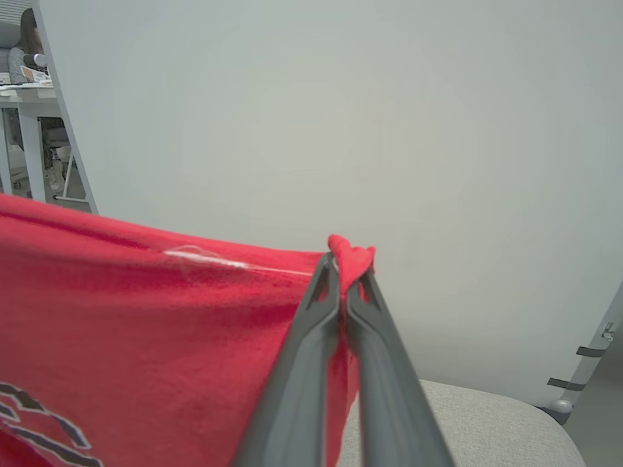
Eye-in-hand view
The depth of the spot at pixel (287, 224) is 68 cm.
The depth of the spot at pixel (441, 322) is 64 cm.
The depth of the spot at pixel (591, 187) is 44 cm.
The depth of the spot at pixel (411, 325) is 67 cm.
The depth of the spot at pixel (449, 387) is 51 cm.
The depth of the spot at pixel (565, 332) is 55 cm.
